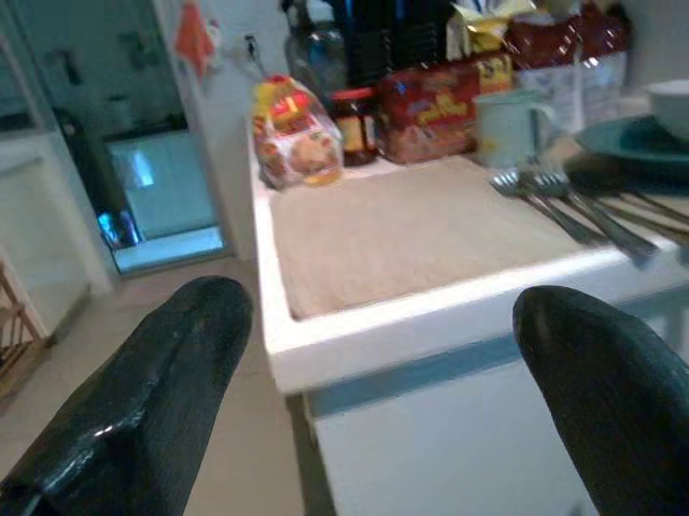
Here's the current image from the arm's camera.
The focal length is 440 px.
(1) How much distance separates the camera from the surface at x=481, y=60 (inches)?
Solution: Somewhere near 23.1 in.
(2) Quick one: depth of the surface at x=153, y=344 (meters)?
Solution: 0.068 m or so.
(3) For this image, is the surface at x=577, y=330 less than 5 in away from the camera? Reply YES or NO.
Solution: YES
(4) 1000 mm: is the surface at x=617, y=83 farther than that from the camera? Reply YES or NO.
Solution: NO
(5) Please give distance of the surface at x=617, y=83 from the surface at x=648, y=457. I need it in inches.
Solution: Looks like 27.7 in.
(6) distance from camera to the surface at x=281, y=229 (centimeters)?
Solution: It's roughly 44.4 cm from the lens.
